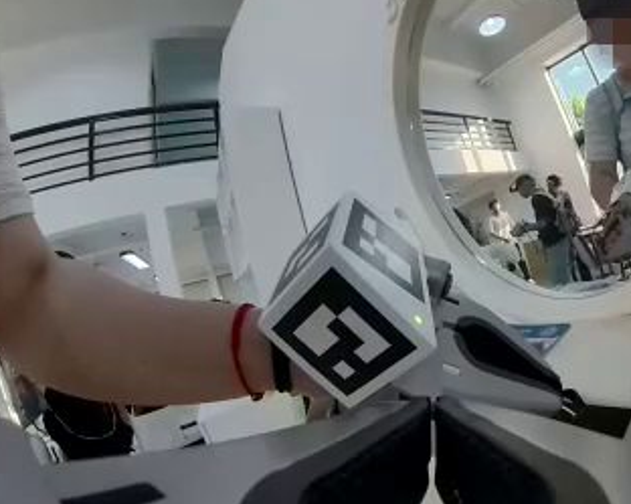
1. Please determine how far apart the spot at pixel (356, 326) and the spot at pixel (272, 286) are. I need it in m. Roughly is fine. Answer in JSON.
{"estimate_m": 1.17}
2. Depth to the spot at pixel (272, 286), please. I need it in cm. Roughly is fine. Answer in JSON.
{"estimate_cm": 128}
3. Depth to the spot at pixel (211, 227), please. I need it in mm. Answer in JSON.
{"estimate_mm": 3838}
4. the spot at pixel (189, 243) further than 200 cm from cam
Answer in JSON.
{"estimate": true}
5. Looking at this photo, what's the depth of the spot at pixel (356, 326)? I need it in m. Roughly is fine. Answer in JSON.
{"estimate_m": 0.13}
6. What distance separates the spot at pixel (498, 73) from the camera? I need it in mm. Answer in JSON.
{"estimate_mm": 372}
